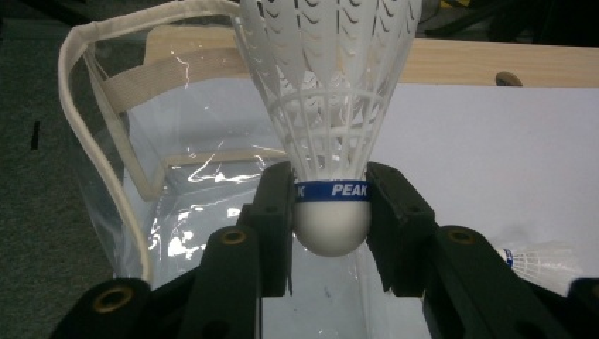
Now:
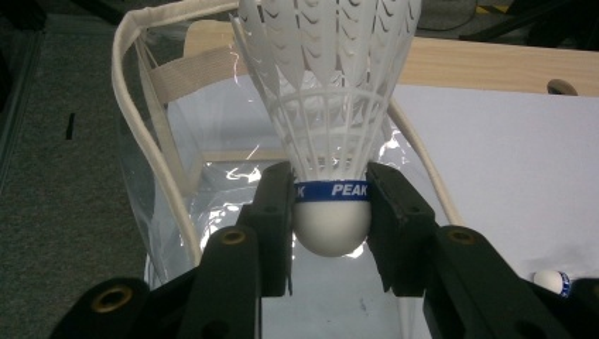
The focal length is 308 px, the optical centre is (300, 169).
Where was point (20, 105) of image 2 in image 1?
out of view
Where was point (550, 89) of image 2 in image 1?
[498, 81]
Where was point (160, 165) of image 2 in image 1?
[107, 173]
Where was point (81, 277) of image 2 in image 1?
[56, 289]
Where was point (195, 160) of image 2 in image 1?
[157, 164]
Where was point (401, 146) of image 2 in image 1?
hidden
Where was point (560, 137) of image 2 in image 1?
[506, 126]
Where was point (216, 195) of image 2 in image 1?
[180, 198]
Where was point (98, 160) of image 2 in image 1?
[68, 169]
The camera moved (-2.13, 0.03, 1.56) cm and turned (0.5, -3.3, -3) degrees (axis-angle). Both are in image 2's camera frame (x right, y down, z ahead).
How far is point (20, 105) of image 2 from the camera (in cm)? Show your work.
Match in image 1: out of view, so can't triangulate
Estimated depth ≈ 103.6 cm
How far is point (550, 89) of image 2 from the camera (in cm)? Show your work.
Match in image 1: (498, 81)
Lens distortion: small
Without the rotation = (498, 81) rotated by (-0.5, 3.3, 3) degrees = (528, 92)
Parallax in x = 528 - 550 = -22 px
Pixels from centre = 528 - 300 = 228 px
Depth = (focal length × move right - pixels from centre × move ahead) / parallax = (308 × (-2.13) - 228 × 1.56) / (-22) = (-656.04 - 355.68) / (-22) = -1011.72 / (-22) = 46.0 cm
